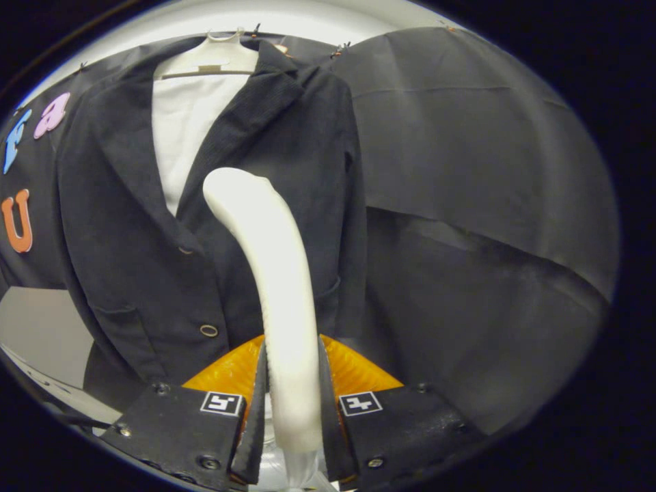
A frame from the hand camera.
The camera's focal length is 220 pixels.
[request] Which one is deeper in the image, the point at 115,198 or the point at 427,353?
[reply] Farther: the point at 427,353
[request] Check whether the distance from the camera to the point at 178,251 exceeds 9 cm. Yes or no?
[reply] Yes.
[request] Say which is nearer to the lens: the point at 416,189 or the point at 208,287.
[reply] The point at 208,287 is nearer.
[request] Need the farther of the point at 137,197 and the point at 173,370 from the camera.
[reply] the point at 173,370
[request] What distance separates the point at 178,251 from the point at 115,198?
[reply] 9.7 cm
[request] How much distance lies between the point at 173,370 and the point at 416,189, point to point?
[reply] That's roughly 60.7 cm.
